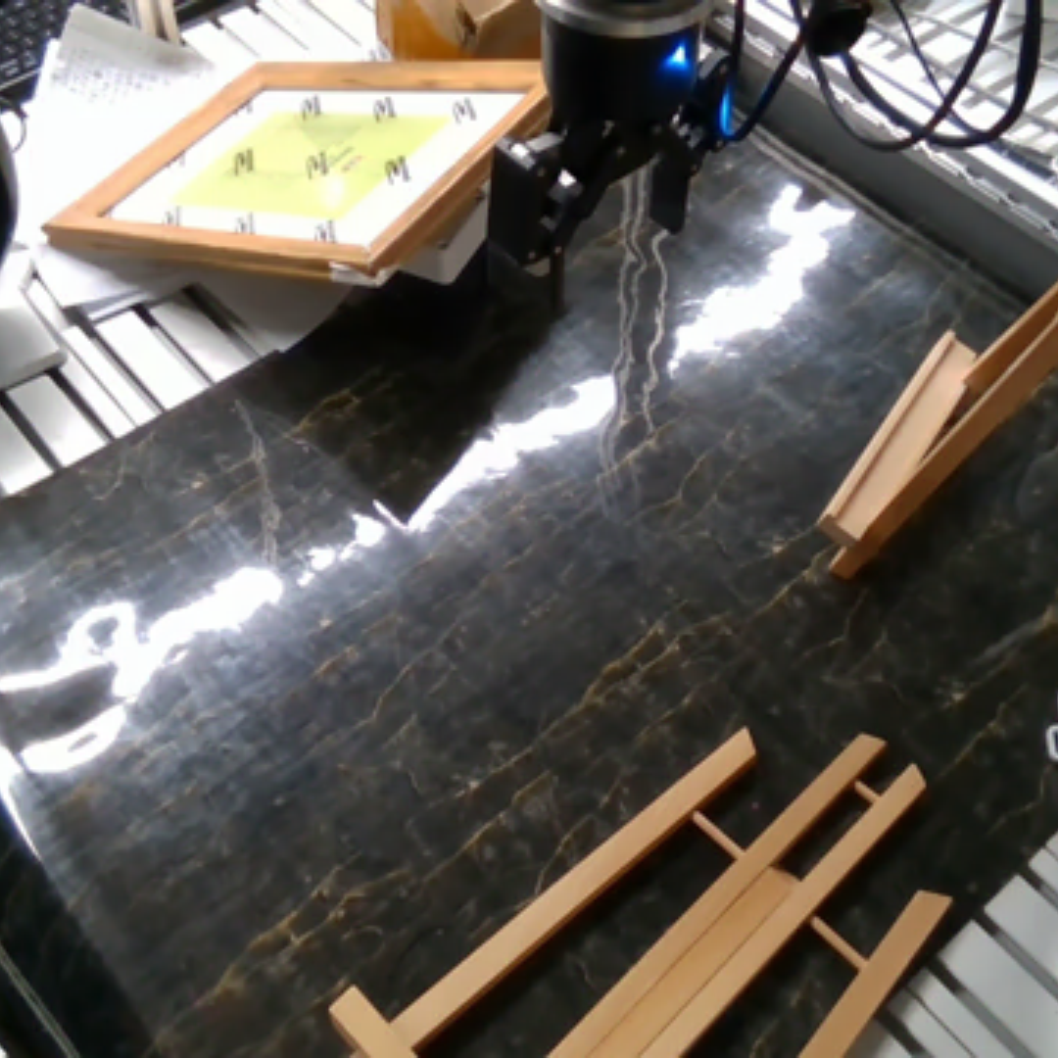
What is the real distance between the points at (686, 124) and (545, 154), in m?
0.120
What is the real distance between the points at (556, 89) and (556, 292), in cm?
11.1
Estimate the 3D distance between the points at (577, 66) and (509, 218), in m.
0.088
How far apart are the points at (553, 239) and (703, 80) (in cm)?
11.6
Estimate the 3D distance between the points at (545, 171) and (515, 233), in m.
0.040
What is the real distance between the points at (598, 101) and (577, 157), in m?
0.035
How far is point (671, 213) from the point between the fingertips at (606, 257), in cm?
4.4
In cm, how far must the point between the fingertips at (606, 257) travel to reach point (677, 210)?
4.7
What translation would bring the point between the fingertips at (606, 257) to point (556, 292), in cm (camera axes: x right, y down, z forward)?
-2.7, 2.5, -3.2
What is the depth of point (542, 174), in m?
0.645
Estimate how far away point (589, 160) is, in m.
0.665
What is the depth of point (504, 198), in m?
0.663
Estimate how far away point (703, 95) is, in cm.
70.0
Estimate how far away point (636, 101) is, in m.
0.628
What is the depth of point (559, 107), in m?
0.647
